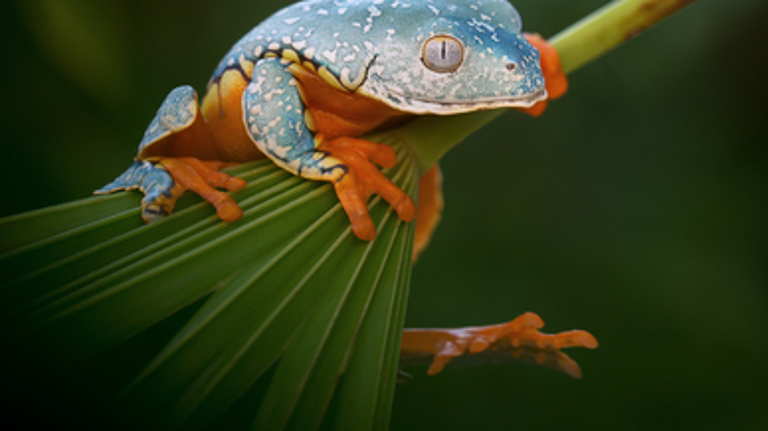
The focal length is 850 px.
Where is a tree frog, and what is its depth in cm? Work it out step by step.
Location: (347, 101)
Edge pixels: (97, 192), (553, 50)
Apparent span = sqrt((553 - 97)**2 + (192 - 50)**2) = 478 px
Actual span ~ 5.8 cm
Depth = focal length * actual span / apparent span = 850 * 5.8 / 478 = 10.3 cm
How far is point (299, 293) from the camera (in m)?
0.096
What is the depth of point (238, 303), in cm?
9.4
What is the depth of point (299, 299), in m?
0.096
